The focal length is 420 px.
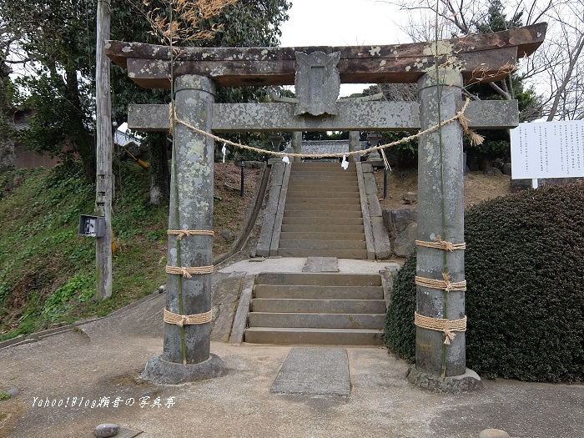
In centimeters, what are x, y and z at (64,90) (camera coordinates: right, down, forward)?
(-596, -337, 1111)

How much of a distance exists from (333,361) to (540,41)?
3986 mm

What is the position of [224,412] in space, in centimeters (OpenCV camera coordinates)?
(-57, 161, 354)

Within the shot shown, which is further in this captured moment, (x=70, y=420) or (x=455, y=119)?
(x=455, y=119)

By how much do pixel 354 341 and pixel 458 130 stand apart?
10.2 feet

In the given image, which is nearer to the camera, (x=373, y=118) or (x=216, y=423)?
(x=216, y=423)

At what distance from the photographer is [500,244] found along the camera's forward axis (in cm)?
463

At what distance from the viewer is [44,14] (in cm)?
983

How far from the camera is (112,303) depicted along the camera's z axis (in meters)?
7.58

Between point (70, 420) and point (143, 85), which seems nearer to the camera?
point (70, 420)

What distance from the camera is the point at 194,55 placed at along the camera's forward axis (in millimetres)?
4555

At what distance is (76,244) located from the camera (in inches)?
423

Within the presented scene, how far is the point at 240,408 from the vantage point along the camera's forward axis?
3629 millimetres

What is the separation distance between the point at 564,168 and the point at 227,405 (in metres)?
6.44

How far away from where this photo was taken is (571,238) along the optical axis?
4.39 meters

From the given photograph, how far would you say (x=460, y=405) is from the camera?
366cm

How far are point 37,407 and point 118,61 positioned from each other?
355cm

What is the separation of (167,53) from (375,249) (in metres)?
6.21

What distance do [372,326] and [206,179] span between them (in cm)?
327

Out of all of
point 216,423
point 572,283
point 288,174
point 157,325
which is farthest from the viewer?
point 288,174

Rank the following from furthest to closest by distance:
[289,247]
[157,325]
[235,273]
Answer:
[289,247] > [235,273] > [157,325]

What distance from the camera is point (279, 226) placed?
10.4 metres

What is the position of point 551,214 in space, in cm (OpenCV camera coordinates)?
(280, -4, 457)
